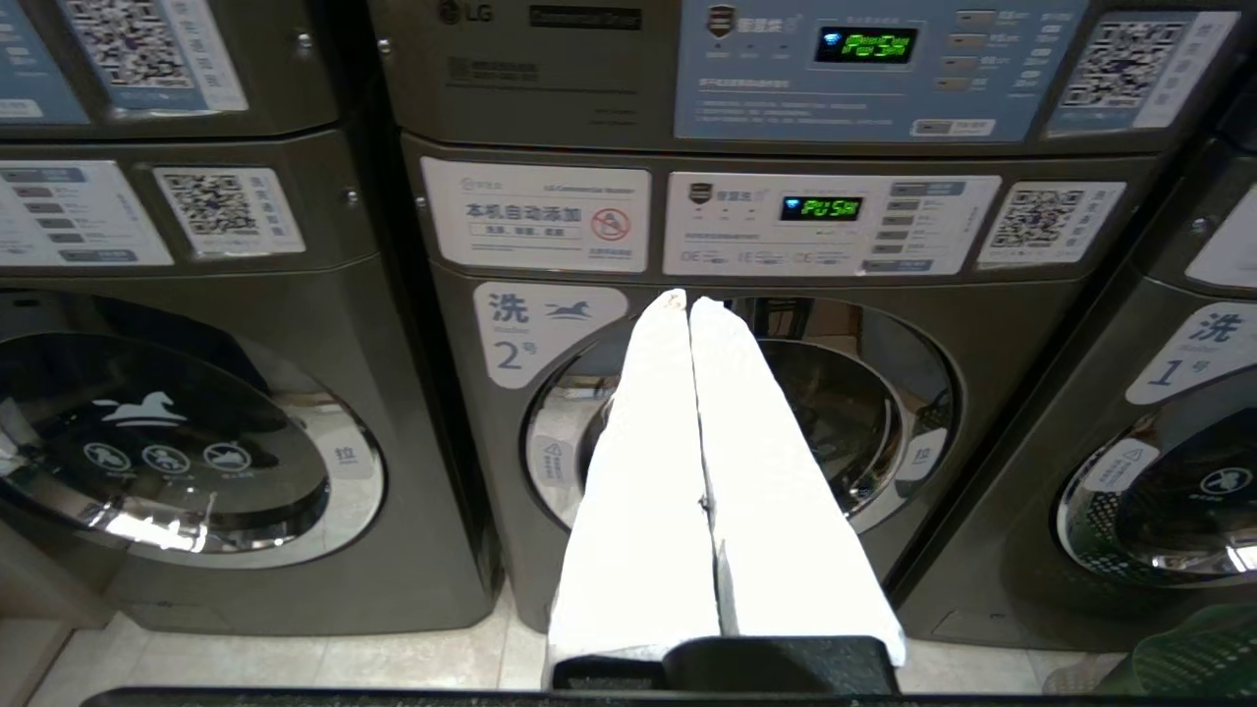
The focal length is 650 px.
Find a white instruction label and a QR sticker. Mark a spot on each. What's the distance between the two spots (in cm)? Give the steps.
White instruction label: at (530, 217), depth ≈ 56.1 cm
QR sticker: at (1127, 52), depth ≈ 47.4 cm
Gap in the image plane ≈ 46.5 cm
Depth gap = 56.1 - 47.4 = 8.7 cm
Distance = √(gap in the image plane² + depth gap²) = √(46.5² + 8.7²) = 47.3 cm
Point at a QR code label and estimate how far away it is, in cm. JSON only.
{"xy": [229, 202], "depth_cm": 55.6}
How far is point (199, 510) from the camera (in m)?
0.903
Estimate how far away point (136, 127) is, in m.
0.503
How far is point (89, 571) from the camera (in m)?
1.054
